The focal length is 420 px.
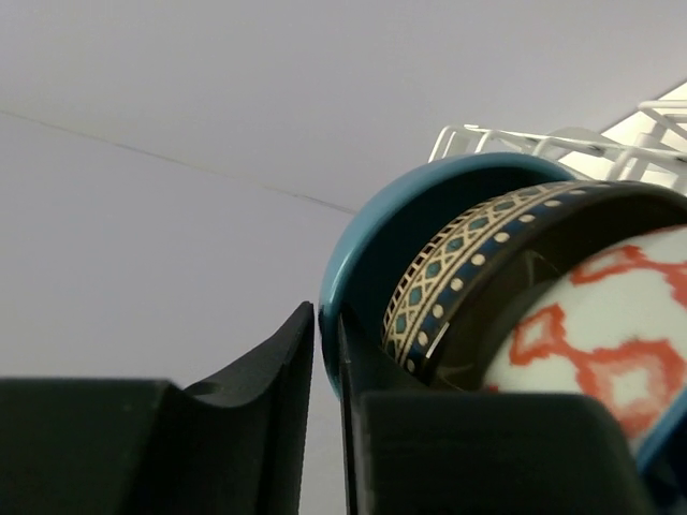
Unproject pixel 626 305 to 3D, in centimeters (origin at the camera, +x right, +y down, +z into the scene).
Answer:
(5.0, 0.8, 7.3)

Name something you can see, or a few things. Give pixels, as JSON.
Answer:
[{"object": "teal bowl", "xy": [370, 247]}]

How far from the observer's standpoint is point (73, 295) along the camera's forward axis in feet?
1.432

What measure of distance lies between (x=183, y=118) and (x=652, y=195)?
1.533ft

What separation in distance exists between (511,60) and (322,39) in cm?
17.1

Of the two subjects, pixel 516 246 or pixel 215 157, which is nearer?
pixel 516 246

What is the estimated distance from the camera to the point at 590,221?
96mm

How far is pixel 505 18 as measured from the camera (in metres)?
0.339

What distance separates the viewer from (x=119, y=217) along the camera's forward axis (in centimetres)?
48.6

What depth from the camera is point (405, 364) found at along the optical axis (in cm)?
10.3

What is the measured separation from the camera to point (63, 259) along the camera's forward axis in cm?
44.4

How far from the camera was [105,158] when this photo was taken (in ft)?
1.648

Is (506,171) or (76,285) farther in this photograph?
(76,285)

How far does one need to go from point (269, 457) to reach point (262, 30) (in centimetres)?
37.5

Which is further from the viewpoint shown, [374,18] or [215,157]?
[215,157]

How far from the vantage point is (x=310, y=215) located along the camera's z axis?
2.003 ft

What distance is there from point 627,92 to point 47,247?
609mm

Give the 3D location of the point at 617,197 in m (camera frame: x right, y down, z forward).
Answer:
(0.064, -0.014, 0.096)
